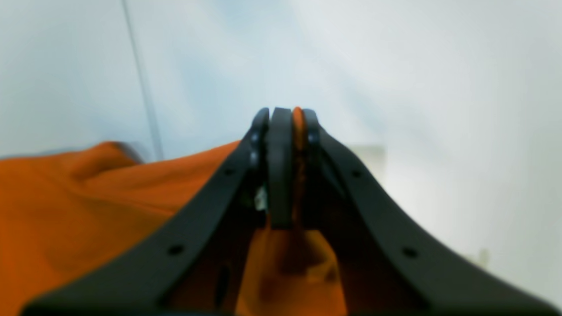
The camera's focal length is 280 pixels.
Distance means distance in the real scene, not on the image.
(1) How far would I have to move to get from pixel column 148, row 34 to pixel column 271, row 23 in a straight line?
Solution: 7.1 cm
(2) What distance is pixel column 337, row 87 from the camera at?
Solution: 14.9 cm
(3) Estimate depth: pixel column 510, row 134.
Solution: 14.1 cm
